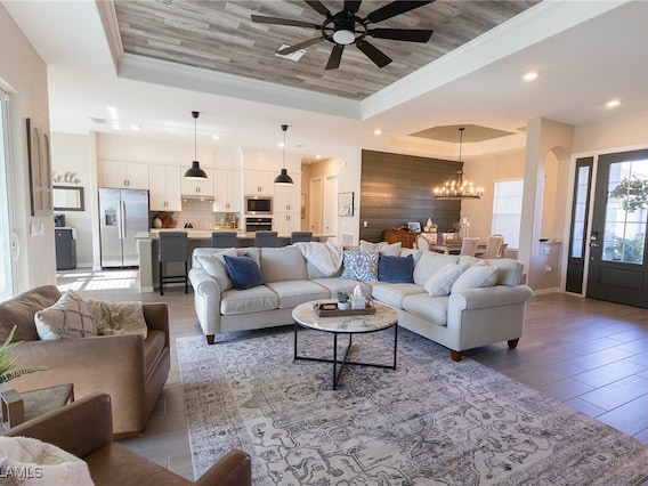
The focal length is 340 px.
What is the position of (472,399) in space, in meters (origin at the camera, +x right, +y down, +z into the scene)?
(1.08, 1.13, 2.45)

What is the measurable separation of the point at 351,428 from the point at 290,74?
13.3ft

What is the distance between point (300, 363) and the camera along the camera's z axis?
302 cm

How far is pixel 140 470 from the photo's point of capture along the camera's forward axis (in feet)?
3.81

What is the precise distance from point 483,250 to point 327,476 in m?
5.92

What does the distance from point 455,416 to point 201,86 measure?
450cm

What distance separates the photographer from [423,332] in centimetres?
339

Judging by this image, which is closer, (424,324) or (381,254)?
(424,324)

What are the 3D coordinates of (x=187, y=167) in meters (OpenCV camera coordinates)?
(-3.17, -1.77, 7.98)

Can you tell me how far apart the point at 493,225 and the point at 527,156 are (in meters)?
3.06

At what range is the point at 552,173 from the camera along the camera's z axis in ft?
20.9

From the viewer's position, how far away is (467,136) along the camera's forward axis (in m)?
7.42

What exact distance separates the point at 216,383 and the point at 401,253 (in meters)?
2.87

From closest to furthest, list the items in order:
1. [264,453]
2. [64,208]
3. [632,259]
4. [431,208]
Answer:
1. [264,453]
2. [632,259]
3. [64,208]
4. [431,208]

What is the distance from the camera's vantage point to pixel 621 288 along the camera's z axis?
17.2ft

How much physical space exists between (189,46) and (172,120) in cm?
237

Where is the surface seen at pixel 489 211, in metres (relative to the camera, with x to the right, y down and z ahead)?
(4.06, -0.77, 8.26)

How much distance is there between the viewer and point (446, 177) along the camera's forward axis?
883cm

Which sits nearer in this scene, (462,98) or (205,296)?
(205,296)

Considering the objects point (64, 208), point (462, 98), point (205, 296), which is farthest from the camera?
point (64, 208)

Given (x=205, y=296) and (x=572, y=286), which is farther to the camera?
(x=572, y=286)

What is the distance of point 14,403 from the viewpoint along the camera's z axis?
121 centimetres

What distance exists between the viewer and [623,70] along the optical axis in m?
3.49
